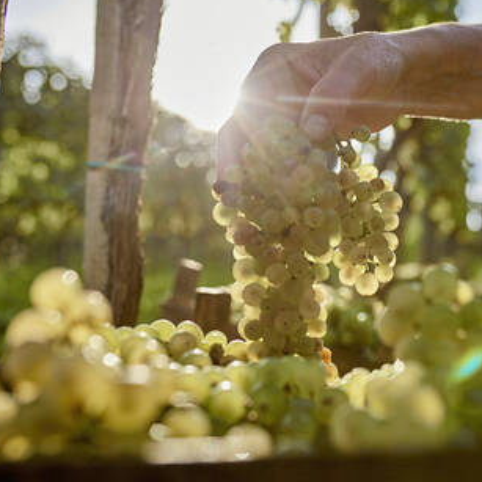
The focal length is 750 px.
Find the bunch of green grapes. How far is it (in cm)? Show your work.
Location: (302, 231)
Endpoints: (280, 354), (317, 143)
Span in pixels = √((317 - 280)² + (354 - 143)²) = 214 px
Real span ≈ 16.0 cm
Depth = focal length · real span / span in pixels = 750 · 16.0 / 214 = 56.1 cm
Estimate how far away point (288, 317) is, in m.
0.554
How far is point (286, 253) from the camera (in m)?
0.559
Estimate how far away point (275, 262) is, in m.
0.559
